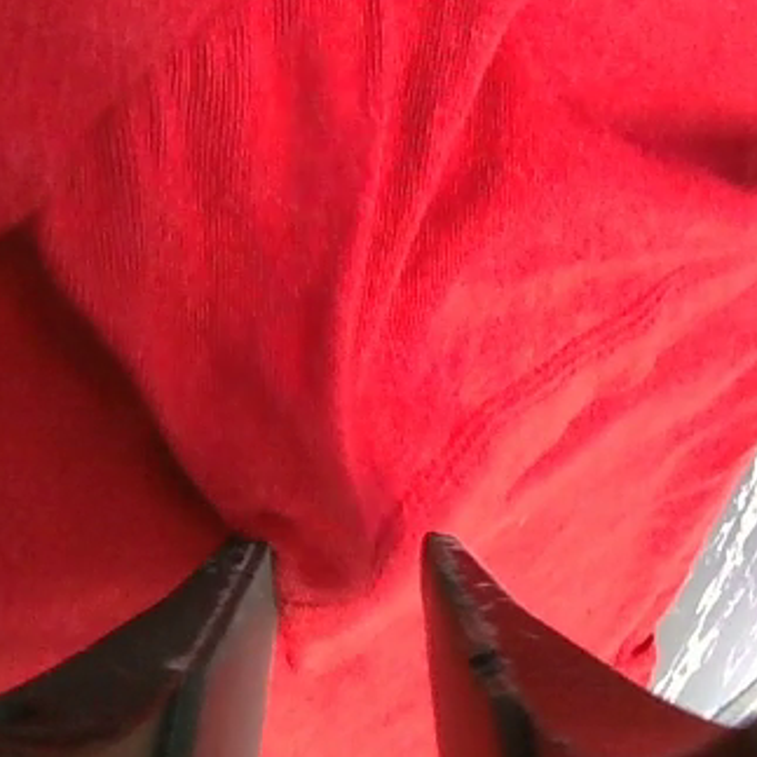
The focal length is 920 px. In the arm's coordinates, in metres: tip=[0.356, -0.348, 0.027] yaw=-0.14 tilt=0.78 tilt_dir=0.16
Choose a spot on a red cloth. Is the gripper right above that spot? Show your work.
Red cloth: at (427, 181)
Spot straight below the gripper: (342, 551)
Error right in the picture ≈ 0.019 m
Error up in the picture ≈ 0.057 m
Picture right, in the arm's axes = (cos(yaw), sin(yaw)) = (cos(-0.14), sin(-0.14)) = (0.990, -0.140)
Picture up, in the arm's axes = (-sin(yaw), cos(yaw)) = (0.140, 0.990)
Move = error right × picture right + error up × picture up = 0.019 × (0.990, -0.140) + 0.057 × (0.140, 0.990) = (0.027, 0.054) m
New position = tip + move = (0.356, -0.348) + (0.027, 0.054) = (0.383, -0.294) m
Length of the move = √(0.027² + 0.054²) = 0.060 m
Lined up (within 0.02 m)? 0.060 ≥ 0.02, so no
